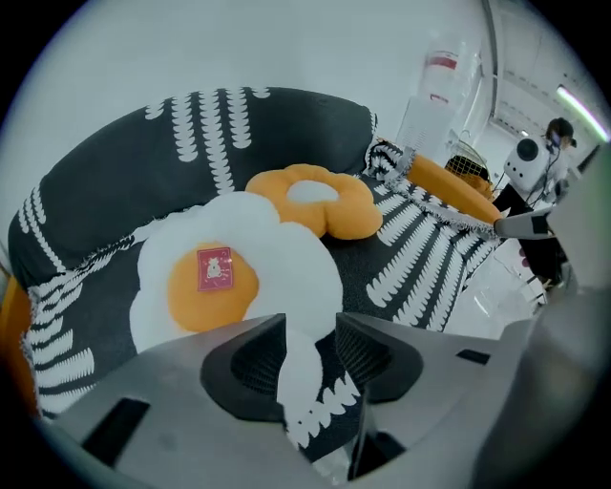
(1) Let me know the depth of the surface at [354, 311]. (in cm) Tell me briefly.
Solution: 18.3 centimetres.
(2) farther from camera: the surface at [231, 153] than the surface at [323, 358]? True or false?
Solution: true
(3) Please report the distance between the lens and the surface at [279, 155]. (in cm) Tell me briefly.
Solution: 35.8 centimetres.
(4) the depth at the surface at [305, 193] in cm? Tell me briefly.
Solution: The surface at [305, 193] sits about 29.3 centimetres away.
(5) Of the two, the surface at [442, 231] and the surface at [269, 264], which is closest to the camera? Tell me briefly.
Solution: The surface at [269, 264] is nearer the lens.
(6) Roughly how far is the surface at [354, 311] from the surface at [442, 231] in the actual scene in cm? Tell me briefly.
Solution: About 40.4 centimetres, straight-line.
